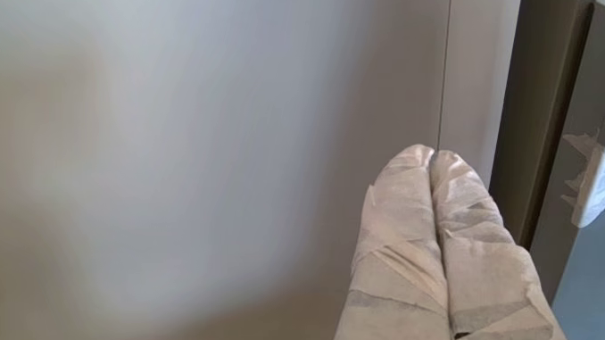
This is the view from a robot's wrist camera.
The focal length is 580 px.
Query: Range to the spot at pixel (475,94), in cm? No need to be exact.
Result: 46 cm.
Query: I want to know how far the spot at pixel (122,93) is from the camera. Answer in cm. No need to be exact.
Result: Its depth is about 33 cm.
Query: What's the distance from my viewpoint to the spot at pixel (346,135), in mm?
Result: Around 424 mm.
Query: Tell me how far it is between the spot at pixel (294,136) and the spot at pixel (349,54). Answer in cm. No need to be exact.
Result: The distance is about 7 cm.
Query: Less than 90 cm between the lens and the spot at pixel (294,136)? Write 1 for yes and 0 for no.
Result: 1
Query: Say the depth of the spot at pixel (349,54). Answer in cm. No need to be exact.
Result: The spot at pixel (349,54) sits about 38 cm away.
